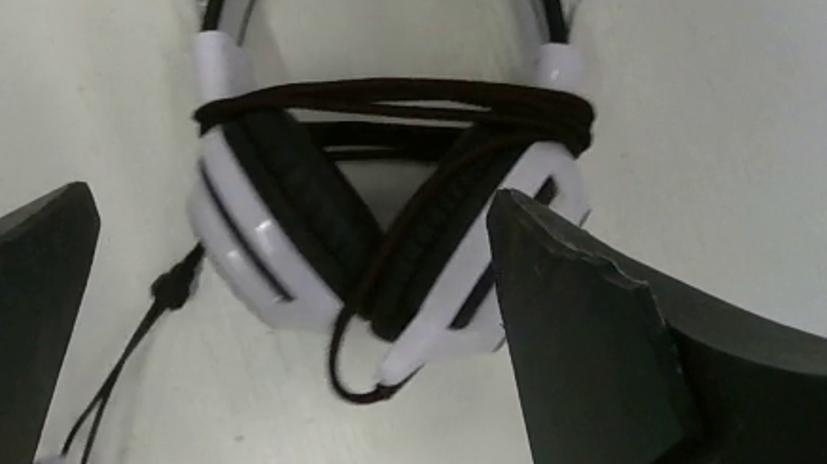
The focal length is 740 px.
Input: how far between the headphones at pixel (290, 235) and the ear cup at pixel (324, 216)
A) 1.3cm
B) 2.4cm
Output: A)
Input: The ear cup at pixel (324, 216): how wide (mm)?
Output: 27mm
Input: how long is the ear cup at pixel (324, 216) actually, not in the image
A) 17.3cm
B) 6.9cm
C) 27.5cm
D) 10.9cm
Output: B)
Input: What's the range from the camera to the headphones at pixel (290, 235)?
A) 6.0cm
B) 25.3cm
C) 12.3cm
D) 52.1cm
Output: B)
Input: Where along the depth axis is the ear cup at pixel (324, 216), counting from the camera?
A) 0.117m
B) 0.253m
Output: B)
